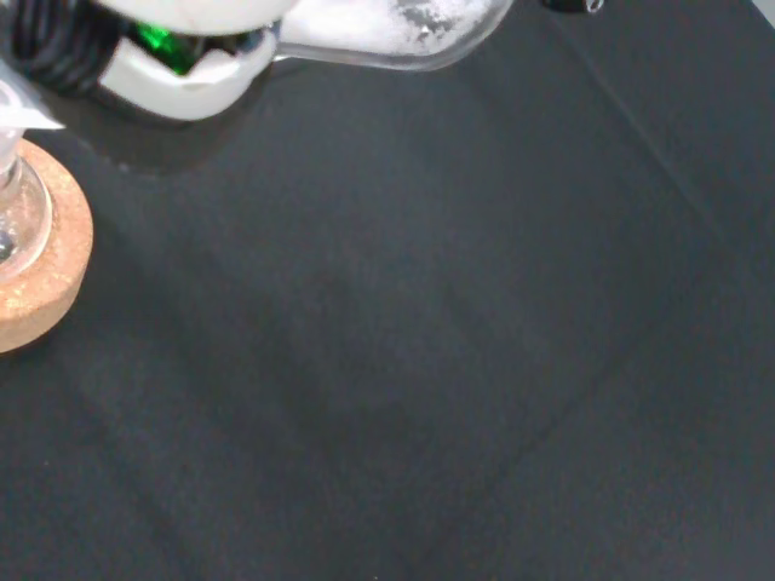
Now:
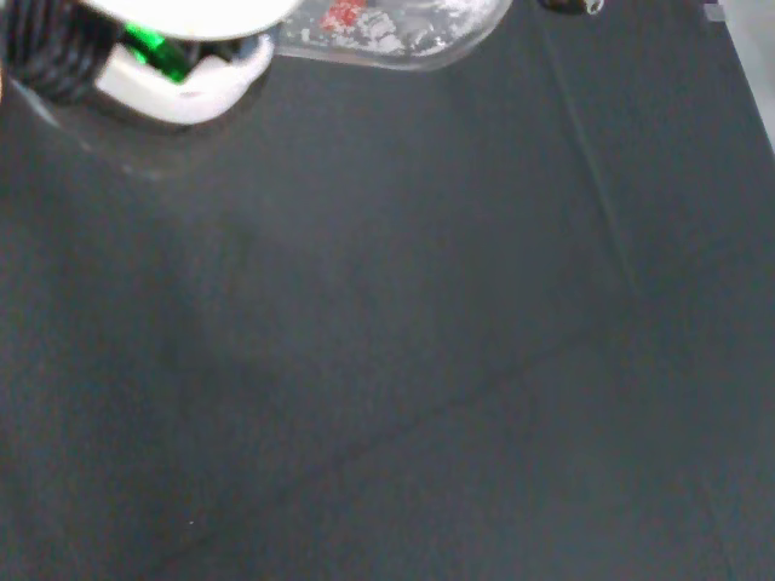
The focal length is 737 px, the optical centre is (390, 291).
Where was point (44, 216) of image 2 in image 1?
[156, 315]
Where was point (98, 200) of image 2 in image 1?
[200, 288]
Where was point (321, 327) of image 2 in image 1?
[434, 355]
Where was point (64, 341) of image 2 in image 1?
[208, 429]
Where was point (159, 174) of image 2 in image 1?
[246, 250]
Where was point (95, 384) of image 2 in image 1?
[246, 463]
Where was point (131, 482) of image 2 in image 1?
[306, 551]
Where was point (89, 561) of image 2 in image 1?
out of view
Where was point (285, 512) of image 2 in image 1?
[456, 546]
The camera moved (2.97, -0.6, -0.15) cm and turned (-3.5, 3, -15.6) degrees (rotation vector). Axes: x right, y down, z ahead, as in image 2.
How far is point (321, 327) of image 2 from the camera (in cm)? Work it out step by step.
Same point in image 1: (434, 355)
Lens distortion: small
Corrected for the turn = (434, 355) rotated by (3.5, -3, 15.6) degrees = (383, 315)
Shift in x = 383 − 321 = 62 px
Pixels from centre = 383 − 390 = -7 px
Depth = (focal length × move right − pixels from centre × move ahead) ÷ shift = (737 × 2.97 − (-7) × (-0.15)) ÷ 62 = (2188.89 − 1.05) ÷ 62 = 2187.84 ÷ 62 = 35.3 cm
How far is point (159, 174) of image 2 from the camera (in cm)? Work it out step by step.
Same point in image 1: (246, 250)
Lens distortion: small
Corrected for the turn = (246, 250) rotated by (3.5, -3, 15.6) degrees = (228, 161)
Shift in x = 228 − 159 = 69 px
Pixels from centre = 228 − 390 = -162 px
Depth = (focal length × move right − pixels from centre × move ahead) ÷ shift = (737 × 2.97 − (-162) × (-0.15)) ÷ 69 = (2188.89 − 24.3) ÷ 69 = 2164.59 ÷ 69 = 31.4 cm
